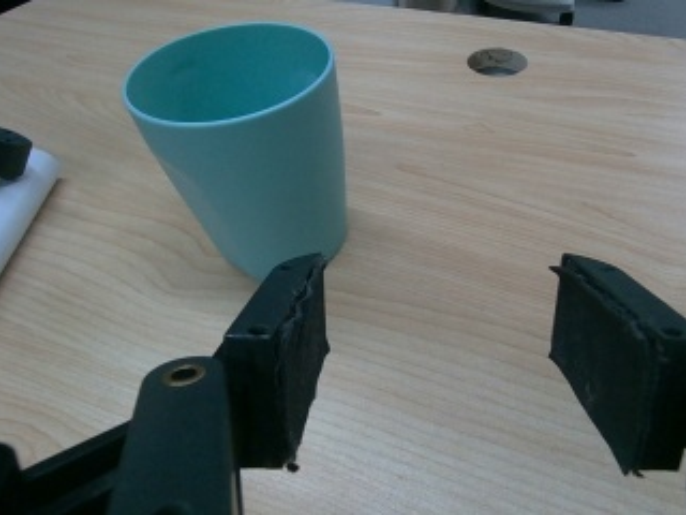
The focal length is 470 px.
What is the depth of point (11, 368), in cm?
21.7
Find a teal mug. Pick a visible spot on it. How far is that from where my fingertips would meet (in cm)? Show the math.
Where the fingertips would meet: at (437, 284), depth ≈ 11.2 cm
Teal mug: at (232, 101), depth ≈ 23.5 cm
Ahead = object depth - fingertip depth = 23.5 - 11.2 = 12.3 cm
Right of the fingertips ≈ -9.4 cm
Down from the fingertips ≈ -8.5 cm
Distance = √(ahead² + right² + down²) = √(12.3² + (-9.4)² + (-8.5)²) = 17.7 cm
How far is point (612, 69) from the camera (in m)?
0.37
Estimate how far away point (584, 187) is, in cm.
27.9
